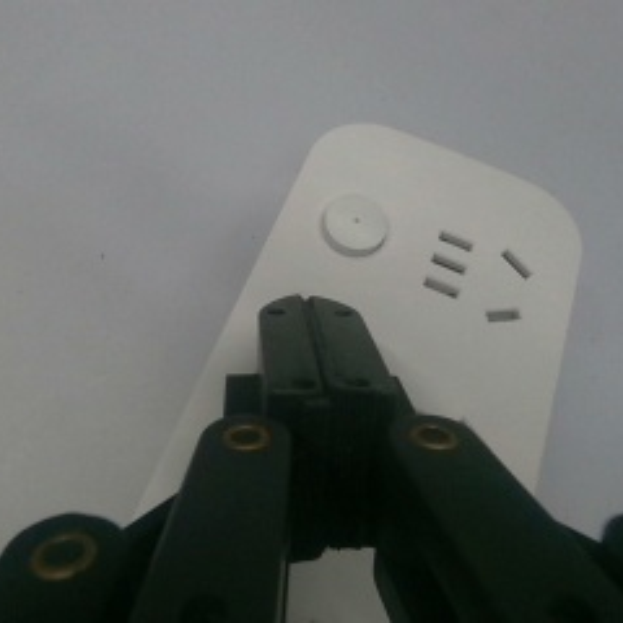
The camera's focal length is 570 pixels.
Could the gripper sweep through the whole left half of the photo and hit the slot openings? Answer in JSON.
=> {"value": "no"}
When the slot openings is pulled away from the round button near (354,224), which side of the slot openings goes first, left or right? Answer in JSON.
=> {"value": "right"}
